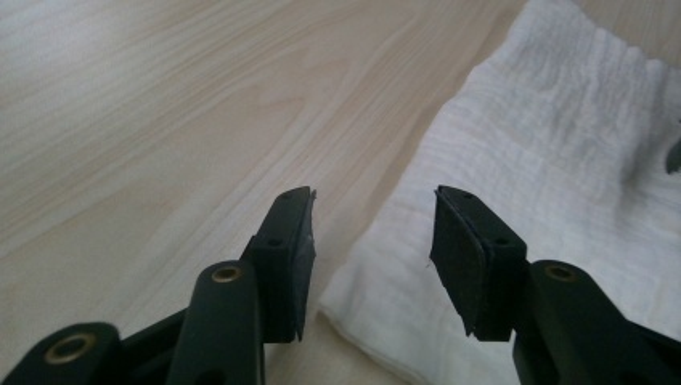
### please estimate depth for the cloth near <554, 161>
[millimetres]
191 millimetres

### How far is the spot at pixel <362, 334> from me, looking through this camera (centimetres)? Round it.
13 centimetres

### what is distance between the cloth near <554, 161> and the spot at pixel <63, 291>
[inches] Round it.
9 inches

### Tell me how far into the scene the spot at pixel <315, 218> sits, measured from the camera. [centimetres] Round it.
15 centimetres

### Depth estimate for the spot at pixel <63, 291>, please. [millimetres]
116 millimetres

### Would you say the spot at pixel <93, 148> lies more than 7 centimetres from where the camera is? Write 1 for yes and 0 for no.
1

